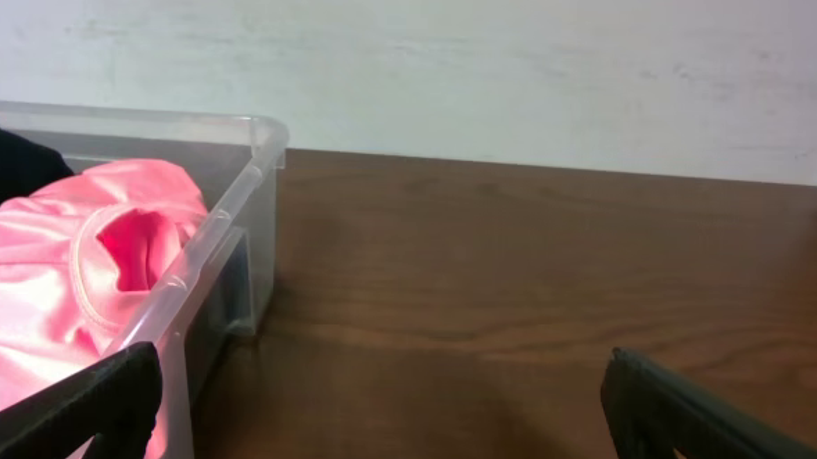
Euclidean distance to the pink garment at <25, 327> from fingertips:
16.2 centimeters
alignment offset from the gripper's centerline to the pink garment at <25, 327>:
14.0 centimeters left; 4.2 centimeters down
